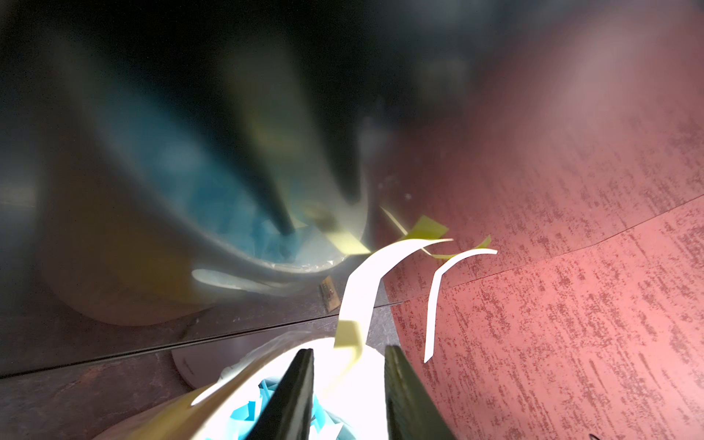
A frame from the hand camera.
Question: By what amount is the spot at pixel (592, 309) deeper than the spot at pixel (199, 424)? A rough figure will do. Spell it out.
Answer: Forty-nine centimetres.

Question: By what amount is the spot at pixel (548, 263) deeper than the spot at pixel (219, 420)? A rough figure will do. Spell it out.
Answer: Fifty-six centimetres.

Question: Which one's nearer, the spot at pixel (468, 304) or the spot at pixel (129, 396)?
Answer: The spot at pixel (129, 396).

